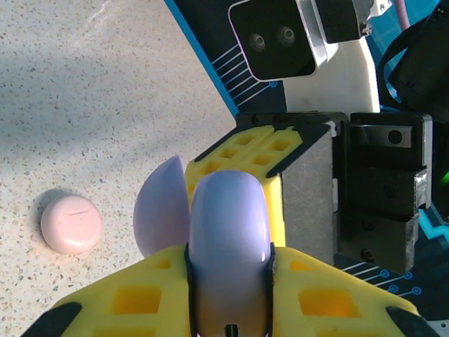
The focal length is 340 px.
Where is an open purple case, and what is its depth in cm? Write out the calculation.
Pixel: (227, 214)
Edge pixels: (202, 180), (202, 336)
Size in the image = 336 - 180 = 156 px
True size ~ 3.7 cm
Distance = focal length * true size / size in the image = 340 * 3.7 / 156 = 8.1 cm
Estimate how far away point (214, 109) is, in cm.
63.3
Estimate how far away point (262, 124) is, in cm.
17.5
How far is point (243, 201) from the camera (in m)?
0.08
